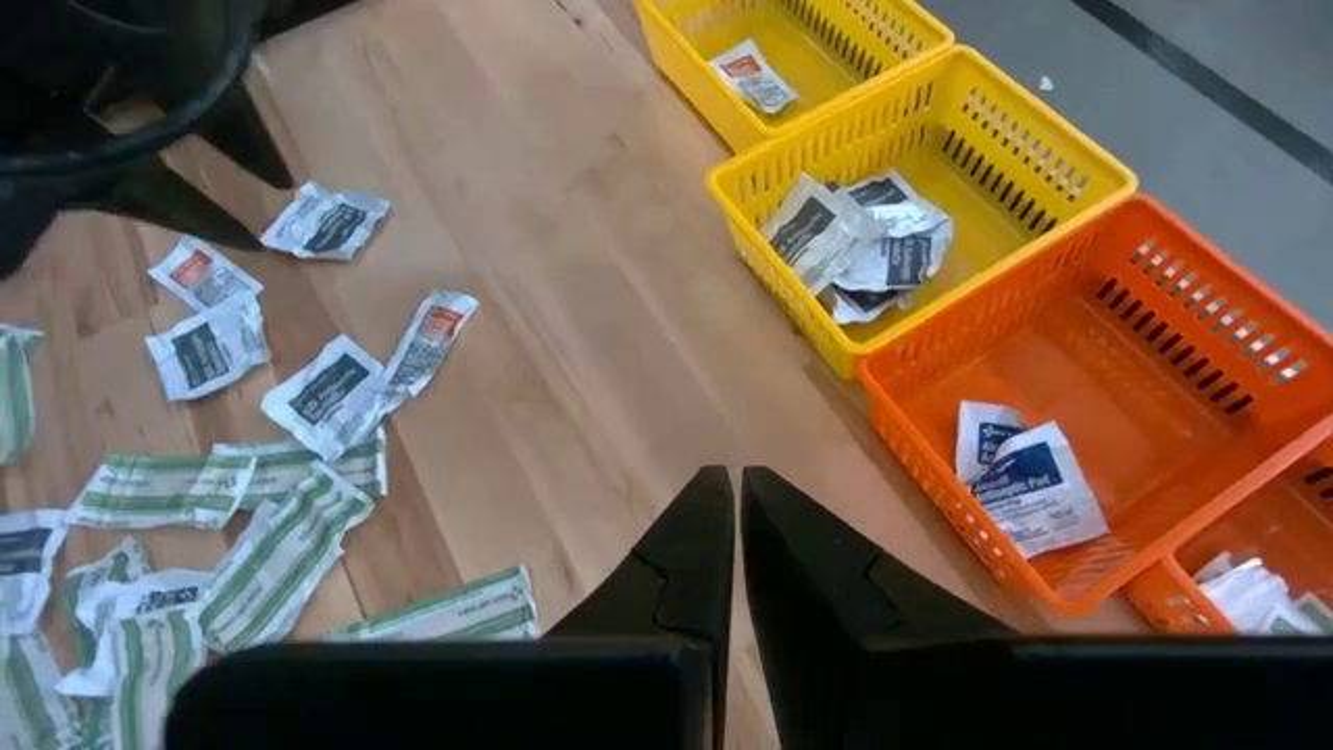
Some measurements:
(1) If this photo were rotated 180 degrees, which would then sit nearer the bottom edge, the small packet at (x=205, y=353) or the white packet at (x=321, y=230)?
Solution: the white packet
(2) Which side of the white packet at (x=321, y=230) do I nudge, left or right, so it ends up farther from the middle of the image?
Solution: right
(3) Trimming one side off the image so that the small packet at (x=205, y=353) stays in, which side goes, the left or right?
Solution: right
